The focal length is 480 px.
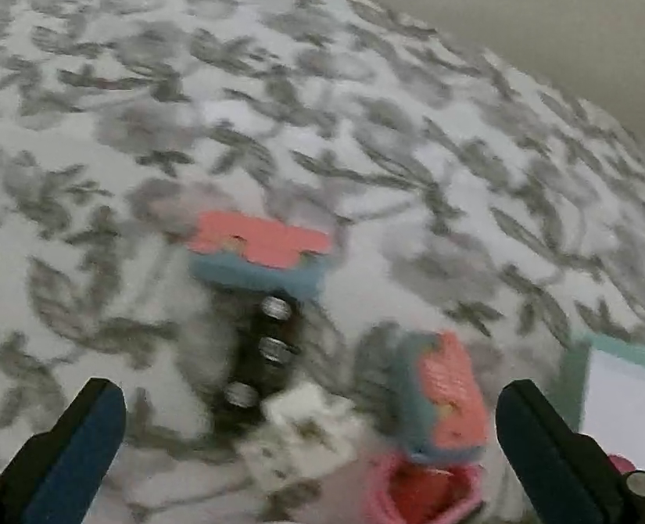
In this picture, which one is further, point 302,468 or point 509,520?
point 509,520

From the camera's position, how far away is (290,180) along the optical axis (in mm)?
293

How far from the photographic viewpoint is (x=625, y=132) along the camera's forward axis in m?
0.416

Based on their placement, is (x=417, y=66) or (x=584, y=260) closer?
(x=584, y=260)

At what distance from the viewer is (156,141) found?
29.1 centimetres

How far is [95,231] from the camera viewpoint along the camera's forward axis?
0.816 ft

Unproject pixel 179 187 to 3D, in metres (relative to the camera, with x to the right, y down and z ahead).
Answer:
(-0.086, -0.045, 0.276)

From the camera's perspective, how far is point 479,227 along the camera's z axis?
0.301 m

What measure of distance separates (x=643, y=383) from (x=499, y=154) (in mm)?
200

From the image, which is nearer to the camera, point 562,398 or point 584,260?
point 562,398

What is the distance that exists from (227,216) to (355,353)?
0.097m

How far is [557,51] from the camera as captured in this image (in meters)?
0.433

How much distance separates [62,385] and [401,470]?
0.164 metres

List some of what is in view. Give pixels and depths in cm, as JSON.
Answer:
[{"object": "grey floral bedspread", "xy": [13, 152], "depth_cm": 26.5}]

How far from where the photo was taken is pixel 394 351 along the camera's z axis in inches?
9.25

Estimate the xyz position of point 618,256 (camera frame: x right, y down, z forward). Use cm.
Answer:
(22.3, -0.3, 31.2)

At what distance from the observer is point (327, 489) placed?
0.203 metres

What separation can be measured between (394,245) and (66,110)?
0.798ft
